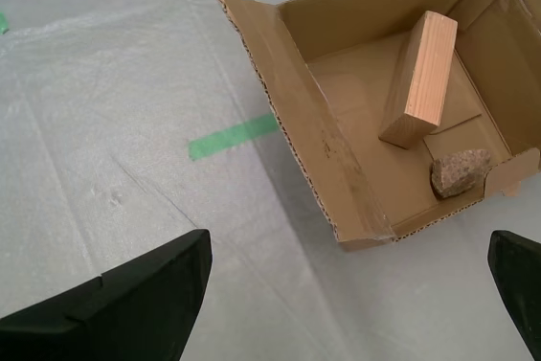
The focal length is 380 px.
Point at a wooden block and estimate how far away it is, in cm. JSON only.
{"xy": [416, 99], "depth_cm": 34.7}
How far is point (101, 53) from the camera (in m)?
0.362
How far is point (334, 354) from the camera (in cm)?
34.0
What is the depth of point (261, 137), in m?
0.378
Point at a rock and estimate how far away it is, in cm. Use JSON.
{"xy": [456, 171], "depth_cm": 38.4}
